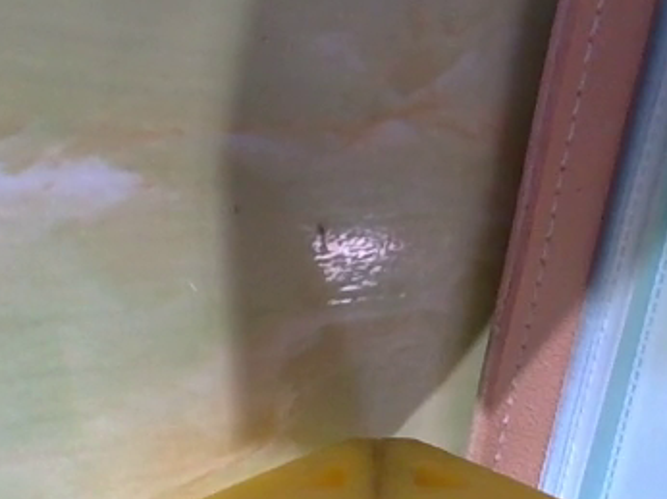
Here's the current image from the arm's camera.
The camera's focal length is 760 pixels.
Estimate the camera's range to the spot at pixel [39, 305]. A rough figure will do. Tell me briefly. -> The spot at pixel [39, 305] sits about 3 in away.
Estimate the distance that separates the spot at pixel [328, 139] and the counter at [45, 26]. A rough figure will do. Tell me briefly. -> Looks like 1 in.
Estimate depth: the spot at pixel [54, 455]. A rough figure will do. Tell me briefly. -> I'd estimate 3 in.
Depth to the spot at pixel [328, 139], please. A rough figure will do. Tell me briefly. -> Close to 3 in.
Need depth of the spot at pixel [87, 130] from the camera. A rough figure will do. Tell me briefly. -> I'd estimate 3 in.
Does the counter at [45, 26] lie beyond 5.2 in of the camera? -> No.
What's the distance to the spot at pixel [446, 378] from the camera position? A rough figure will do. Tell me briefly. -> That's 4 in.
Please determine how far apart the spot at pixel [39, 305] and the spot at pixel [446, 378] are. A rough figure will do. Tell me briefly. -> About 2 in.
